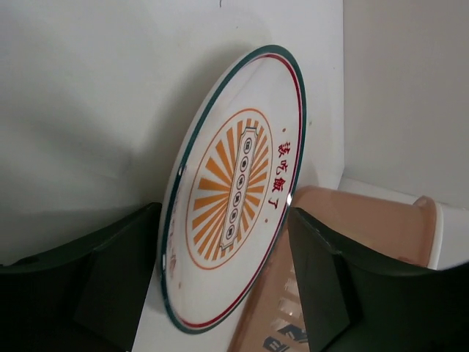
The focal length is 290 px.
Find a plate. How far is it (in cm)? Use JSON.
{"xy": [231, 185], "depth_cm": 20.9}
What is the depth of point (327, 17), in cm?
31.5
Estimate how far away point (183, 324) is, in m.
0.17
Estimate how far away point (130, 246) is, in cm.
11.1
